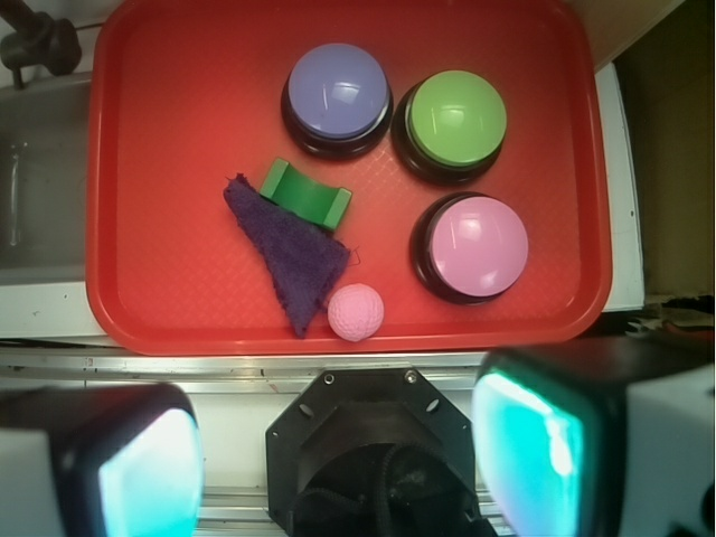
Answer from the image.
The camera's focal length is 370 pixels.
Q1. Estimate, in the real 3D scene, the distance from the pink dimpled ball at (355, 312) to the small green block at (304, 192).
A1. distance from the pink dimpled ball to the small green block is roughly 0.097 m

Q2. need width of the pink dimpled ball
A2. For the pink dimpled ball, the width is 0.041 m.

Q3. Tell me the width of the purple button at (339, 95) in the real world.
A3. The purple button at (339, 95) is roughly 0.073 m across.

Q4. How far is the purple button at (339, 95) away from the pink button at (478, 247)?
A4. In the real scene, the purple button at (339, 95) and the pink button at (478, 247) are separated by 0.146 m, point to point.

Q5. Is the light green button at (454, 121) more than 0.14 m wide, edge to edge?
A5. Nope.

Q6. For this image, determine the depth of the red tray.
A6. Judging by eye, the red tray is 0.287 m from the camera.

